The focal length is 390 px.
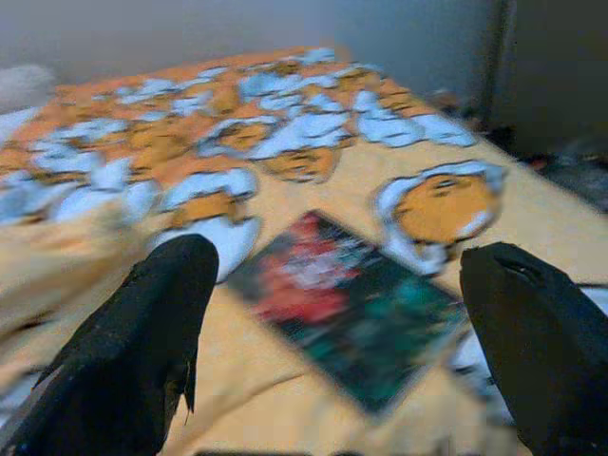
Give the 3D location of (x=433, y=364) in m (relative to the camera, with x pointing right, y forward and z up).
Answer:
(0.104, 0.313, -0.108)

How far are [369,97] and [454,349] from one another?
0.57m

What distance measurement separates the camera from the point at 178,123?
79.7 cm

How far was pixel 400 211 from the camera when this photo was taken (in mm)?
450

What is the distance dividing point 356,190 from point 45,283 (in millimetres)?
346

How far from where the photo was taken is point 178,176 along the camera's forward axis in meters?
0.59

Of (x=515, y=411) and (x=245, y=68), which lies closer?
(x=515, y=411)

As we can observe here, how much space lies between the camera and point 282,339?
0.34 m

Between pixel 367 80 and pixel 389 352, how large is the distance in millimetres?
690

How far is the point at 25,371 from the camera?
0.985 feet

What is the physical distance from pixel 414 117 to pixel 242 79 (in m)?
0.53

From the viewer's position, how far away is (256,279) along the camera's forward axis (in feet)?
1.29

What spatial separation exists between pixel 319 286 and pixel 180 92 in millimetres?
804

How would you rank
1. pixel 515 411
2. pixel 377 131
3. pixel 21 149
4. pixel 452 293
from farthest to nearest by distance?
pixel 21 149 → pixel 377 131 → pixel 452 293 → pixel 515 411

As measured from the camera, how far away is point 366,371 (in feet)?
1.04

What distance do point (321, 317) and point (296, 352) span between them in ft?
0.13

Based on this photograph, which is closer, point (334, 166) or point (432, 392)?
point (432, 392)

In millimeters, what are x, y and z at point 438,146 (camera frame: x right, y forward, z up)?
(194, 566, 123)

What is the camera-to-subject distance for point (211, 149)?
2.190 feet

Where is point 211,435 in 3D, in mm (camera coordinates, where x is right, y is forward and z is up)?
(-72, 300, -157)

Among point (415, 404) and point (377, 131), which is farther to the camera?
point (377, 131)

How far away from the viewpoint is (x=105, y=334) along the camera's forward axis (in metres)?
0.06

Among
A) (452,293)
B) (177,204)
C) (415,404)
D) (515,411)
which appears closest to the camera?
(515,411)
